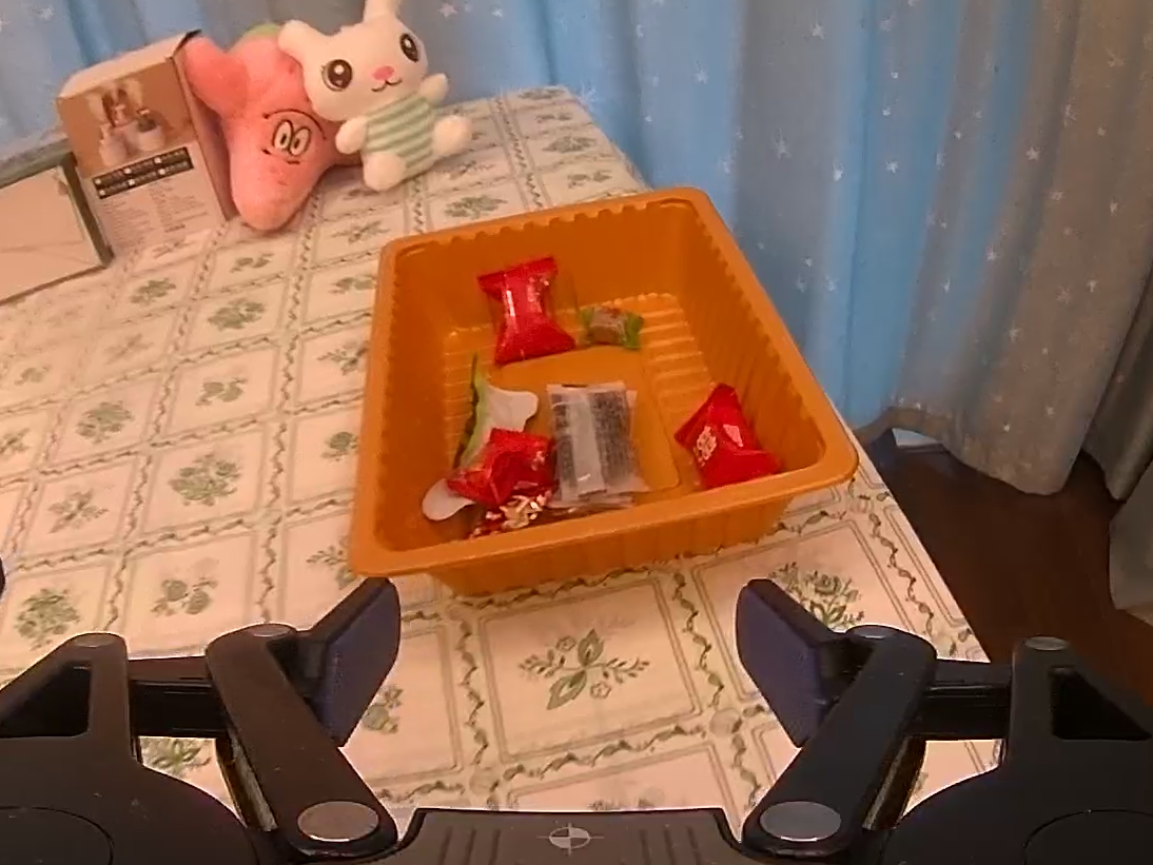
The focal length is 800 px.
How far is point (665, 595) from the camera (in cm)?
36.0
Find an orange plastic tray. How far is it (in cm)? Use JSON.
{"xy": [661, 254], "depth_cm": 52.3}
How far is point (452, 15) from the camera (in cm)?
82.6
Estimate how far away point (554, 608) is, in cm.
36.3
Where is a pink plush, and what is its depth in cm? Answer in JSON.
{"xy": [280, 144], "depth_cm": 69.2}
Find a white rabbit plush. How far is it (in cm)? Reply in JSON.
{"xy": [368, 73], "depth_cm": 65.6}
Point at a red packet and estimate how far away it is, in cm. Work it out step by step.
Position in the image: (719, 439)
Opposite edges: (694, 461), (750, 426)
Size in pixels = √((750 − 694)² + (461 − 426)²) = 66 px
Actual size ≈ 3.4 cm
Depth = focal length × actual size / size in pixels = 800 × 3.4 / 66 = 41.2 cm
